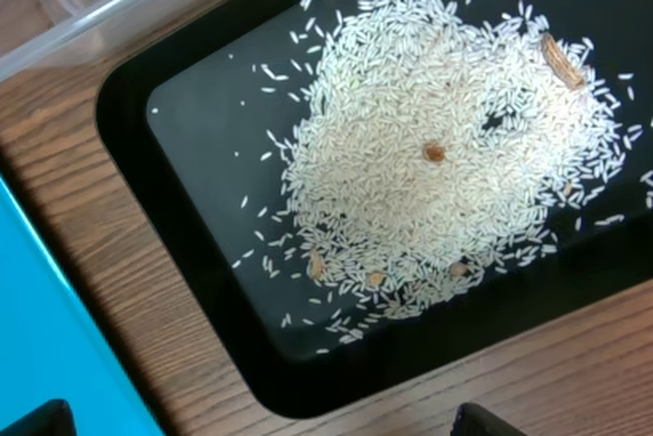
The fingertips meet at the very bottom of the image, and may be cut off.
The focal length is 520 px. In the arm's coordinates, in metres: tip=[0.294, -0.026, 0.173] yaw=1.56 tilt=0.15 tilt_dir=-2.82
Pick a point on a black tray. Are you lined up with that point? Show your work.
Black tray: at (178, 123)
Spot straight below the gripper: (280, 208)
Gap right in the image ≈ -0.051 m
Gap up in the image ≈ 0.043 m
Image right, in the arm's axes = (cos(yaw), sin(yaw)) = (cos(1.56), sin(1.56)) = (0.011, 1.000)
Image up, in the arm's axes = (-sin(yaw), cos(yaw)) = (-1.000, 0.011)
Move = gap right × image right + gap up × image up = -0.051 × (0.011, 1.000) + 0.043 × (-1.000, 0.011) = (-0.044, -0.051) m
Goal = tip + move = (0.294, -0.026) + (-0.044, -0.051) = (0.250, -0.077) m
Length of the move = √((-0.044)² + (-0.051)²) = 0.067 m
Lined up (within 0.02 m)? 0.067 ≥ 0.02, so no
